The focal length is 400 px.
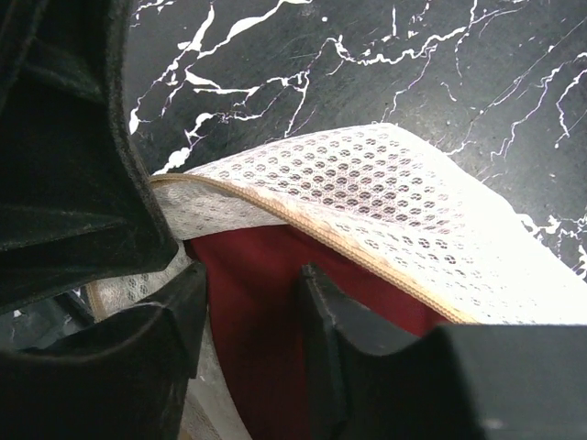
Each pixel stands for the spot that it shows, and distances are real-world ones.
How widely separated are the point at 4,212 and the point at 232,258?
69 millimetres

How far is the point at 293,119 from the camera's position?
0.742 feet

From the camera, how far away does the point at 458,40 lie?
0.239 meters

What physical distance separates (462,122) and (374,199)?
139 millimetres

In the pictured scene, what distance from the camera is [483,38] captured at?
0.240 m

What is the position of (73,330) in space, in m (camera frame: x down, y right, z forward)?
(0.060, -0.119, 0.208)

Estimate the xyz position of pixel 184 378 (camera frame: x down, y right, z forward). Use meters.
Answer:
(0.043, -0.030, 0.106)

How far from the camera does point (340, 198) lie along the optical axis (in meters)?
0.124

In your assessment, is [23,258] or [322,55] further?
[322,55]

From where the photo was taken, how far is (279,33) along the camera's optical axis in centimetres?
23.0

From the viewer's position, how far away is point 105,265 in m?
0.118

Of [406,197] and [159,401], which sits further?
[406,197]

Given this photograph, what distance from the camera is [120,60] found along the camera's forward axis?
0.068m

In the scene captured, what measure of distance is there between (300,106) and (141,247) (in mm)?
138

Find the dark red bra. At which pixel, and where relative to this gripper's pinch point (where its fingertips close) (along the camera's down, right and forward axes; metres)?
(268, 385), offset (0.035, 0.008, -0.019)

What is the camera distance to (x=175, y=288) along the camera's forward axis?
0.111 m

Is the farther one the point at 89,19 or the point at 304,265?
the point at 304,265

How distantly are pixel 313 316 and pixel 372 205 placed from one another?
0.138 ft
